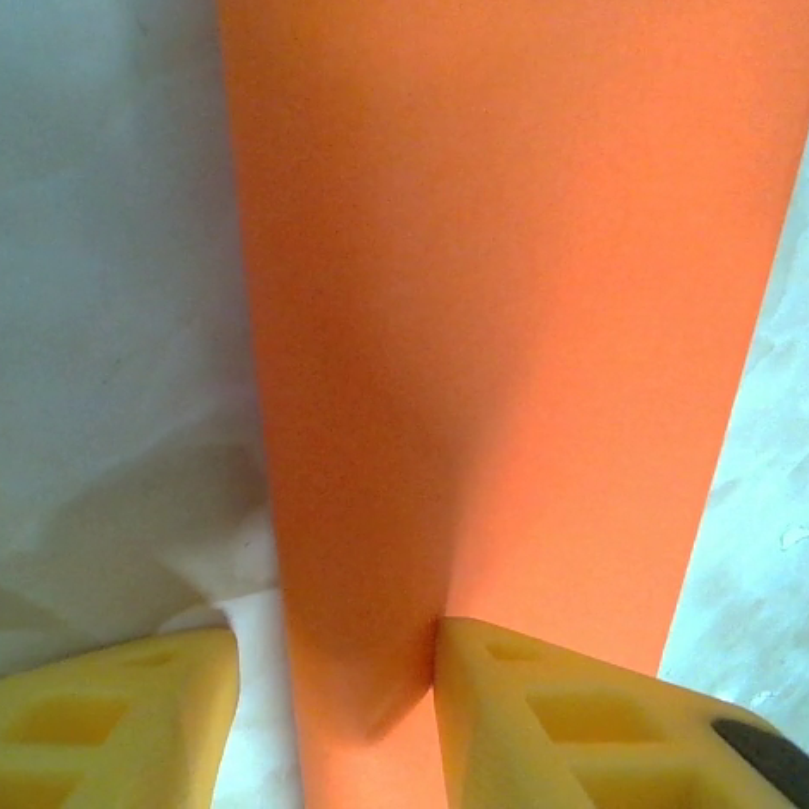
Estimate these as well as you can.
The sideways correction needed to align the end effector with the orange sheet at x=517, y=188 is 21 mm right.
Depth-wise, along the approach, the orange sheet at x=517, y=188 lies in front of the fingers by 10 mm.
